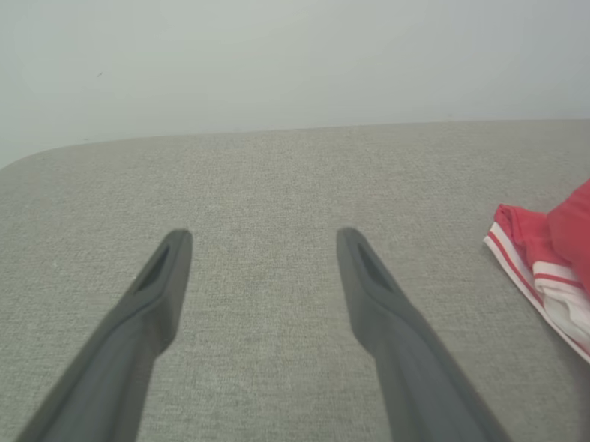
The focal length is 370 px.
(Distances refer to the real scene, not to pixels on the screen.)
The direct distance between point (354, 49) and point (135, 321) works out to 587 millimeters.
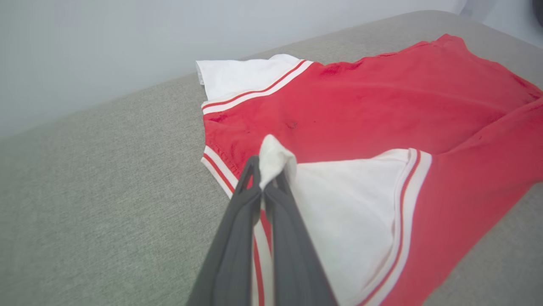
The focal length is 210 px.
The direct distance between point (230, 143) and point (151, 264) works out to 117 millimeters.
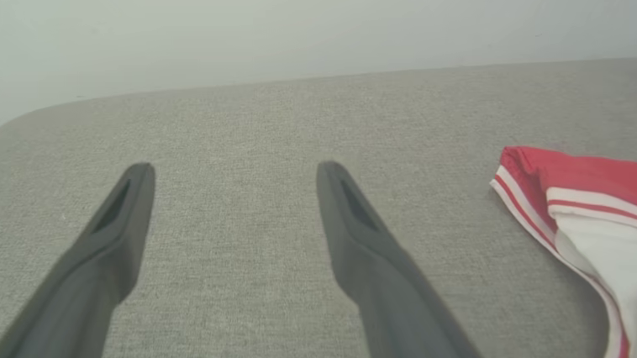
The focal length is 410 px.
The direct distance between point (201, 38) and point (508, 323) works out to 572 millimeters.
